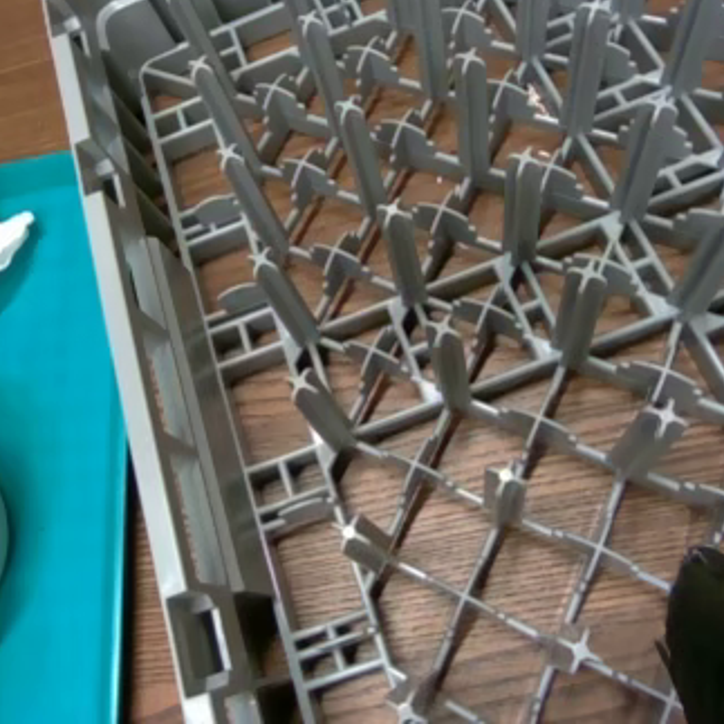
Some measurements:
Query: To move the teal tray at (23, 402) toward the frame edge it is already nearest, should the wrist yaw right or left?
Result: Right.
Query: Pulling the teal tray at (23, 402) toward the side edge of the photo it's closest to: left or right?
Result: Left.
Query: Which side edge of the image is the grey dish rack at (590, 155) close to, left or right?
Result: Right.
